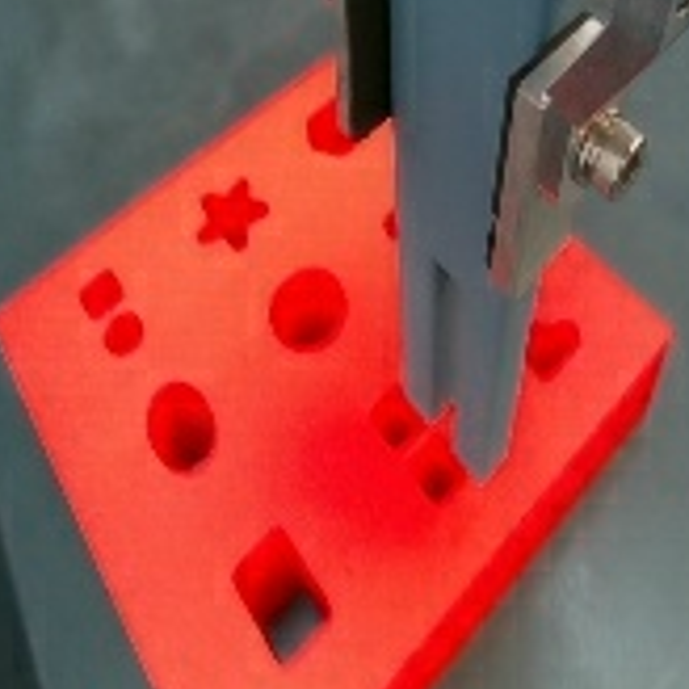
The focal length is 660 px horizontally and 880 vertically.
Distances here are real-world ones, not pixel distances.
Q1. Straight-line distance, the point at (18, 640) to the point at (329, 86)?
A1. The point at (18, 640) and the point at (329, 86) are 261 mm apart.

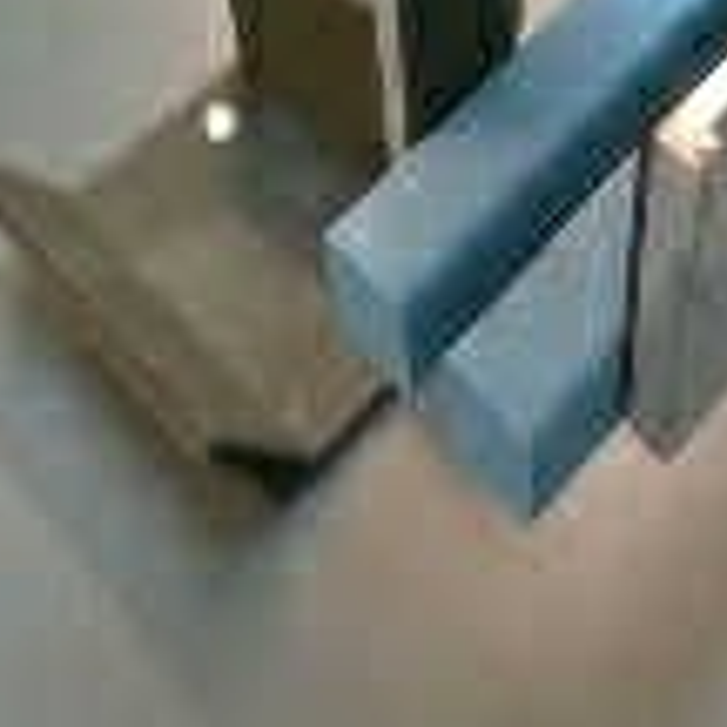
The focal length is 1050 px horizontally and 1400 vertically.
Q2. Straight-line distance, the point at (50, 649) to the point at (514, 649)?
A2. The point at (50, 649) and the point at (514, 649) are 119 mm apart.

